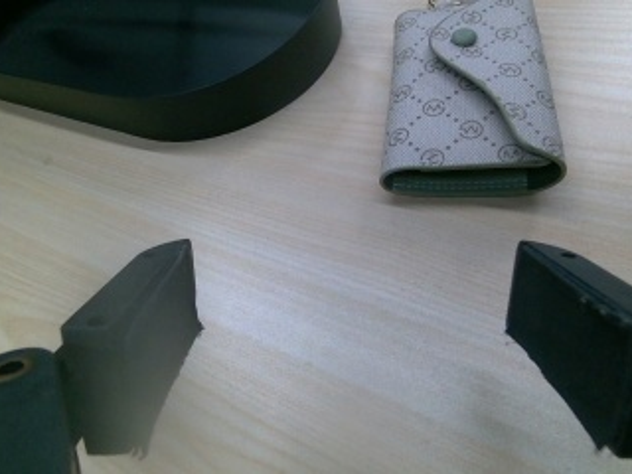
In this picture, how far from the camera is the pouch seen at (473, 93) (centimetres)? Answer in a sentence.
The camera sees the pouch seen at (473, 93) at a depth of 16.8 cm.

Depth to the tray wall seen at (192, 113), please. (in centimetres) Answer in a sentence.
Seen from the camera, the tray wall seen at (192, 113) lies at a depth of 20.4 cm.

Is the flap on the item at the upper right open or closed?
Closed

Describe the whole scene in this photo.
A small grey patterned pouch with a snapped flap lies on a pale wood-grain surface, near a dark container with a rounded corner at the upper left. Two dark gripper jaws reach in from the lower left and right, with nothing held between them.

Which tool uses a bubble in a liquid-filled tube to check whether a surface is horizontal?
A spirit level

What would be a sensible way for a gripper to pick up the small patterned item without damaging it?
Grip it gently by its sides

